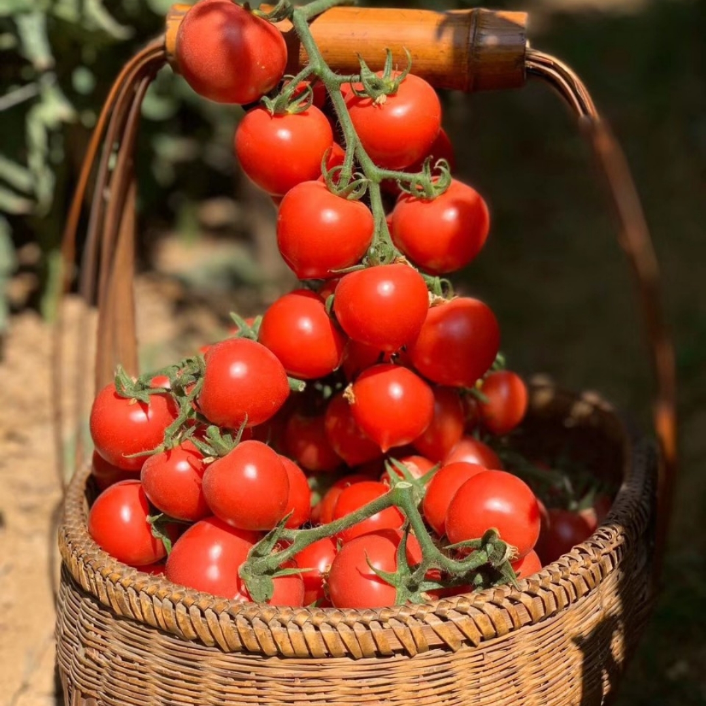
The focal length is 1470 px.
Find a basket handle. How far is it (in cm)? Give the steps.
Location: (435, 60)
Endpoints: (88, 153), (630, 178)
Apparent span = sqrt((630 - 88)^2 + (178 - 153)^2) = 543 px
Actual span ≈ 22.0 cm
Depth = focal length * actual span / apparent span = 1470 * 22.0 / 543 = 59.6 cm
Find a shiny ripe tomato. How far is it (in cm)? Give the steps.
Location: (322, 231)
Endpoints: (277, 214), (368, 247)
Apparent span = sqrt((368 - 277)^2 + (247 - 214)^2) = 97 px
Actual span ≈ 3.7 cm
Depth = focal length * actual span / apparent span = 1470 * 3.7 / 97 = 56.1 cm
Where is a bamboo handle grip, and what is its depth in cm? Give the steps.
Location: (416, 33)
Endpoints: (168, 27), (523, 50)
Apparent span = sqrt((523 - 168)^2 + (50 - 27)^2) = 356 px
Actual span ≈ 14.4 cm
Depth = focal length * actual span / apparent span = 1470 * 14.4 / 356 = 59.5 cm
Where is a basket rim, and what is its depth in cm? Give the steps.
Location: (372, 622)
Endpoints: (88, 592), (643, 529)
Apparent span = sqrt((643 - 88)^2 + (592 - 529)^2) = 559 px
Actual span ≈ 19.8 cm
Depth = focal length * actual span / apparent span = 1470 * 19.8 / 559 = 52.1 cm
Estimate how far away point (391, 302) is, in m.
0.55
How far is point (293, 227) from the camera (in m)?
0.56
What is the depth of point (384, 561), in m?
0.54
